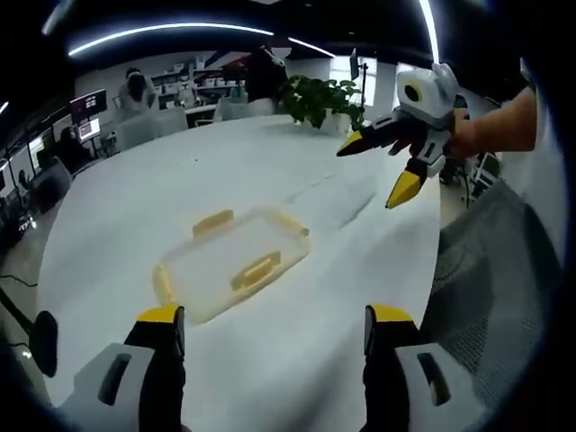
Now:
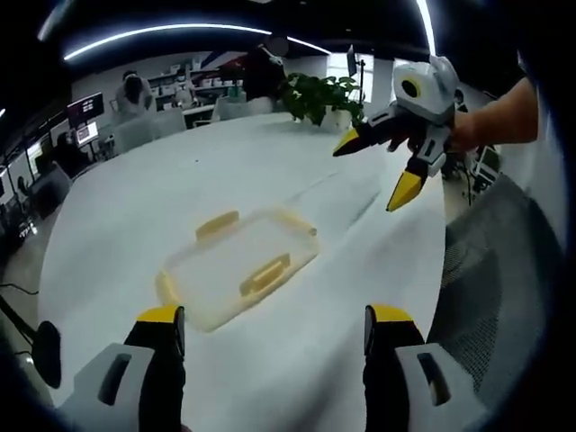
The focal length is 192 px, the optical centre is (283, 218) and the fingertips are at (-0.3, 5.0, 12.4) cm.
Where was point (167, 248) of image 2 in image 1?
[165, 244]
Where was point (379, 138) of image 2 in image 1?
[382, 140]
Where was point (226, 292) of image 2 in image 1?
[220, 288]
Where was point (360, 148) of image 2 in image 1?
[363, 150]
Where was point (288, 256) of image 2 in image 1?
[279, 254]
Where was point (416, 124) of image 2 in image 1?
[417, 129]
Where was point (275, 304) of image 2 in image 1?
[266, 300]
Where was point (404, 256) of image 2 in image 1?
[396, 259]
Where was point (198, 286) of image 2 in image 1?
[193, 281]
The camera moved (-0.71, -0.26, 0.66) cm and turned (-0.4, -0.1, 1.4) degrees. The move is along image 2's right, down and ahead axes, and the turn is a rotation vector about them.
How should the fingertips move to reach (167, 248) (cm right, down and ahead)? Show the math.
In image 1: (165, 244)
Lens distortion: too large to triangulate
Estimated depth ≈ 21.9 cm
Right of the camera ≈ -15.4 cm
Down from the camera ≈ 4.0 cm
From the fingertips = (right, down, depth) − fingertips = (-15.4, 4.0, 21.9) − (-0.3, 5.0, 12.4) = (-15.1, -1.0, 9.5) cm
Would the fingertips close on that exact spot? no
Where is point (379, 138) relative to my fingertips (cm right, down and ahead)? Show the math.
In image 1: (382, 140)
Lens distortion: too large to triangulate
Estimated depth ≈ 22.7 cm
Right of the camera ≈ 13.4 cm
Down from the camera ≈ -11.3 cm
From the fingertips = (right, down, depth) − fingertips = (13.4, -11.3, 22.7) − (-0.3, 5.0, 12.4) = (13.7, -16.3, 10.3) cm
Would the fingertips close on that exact spot? no
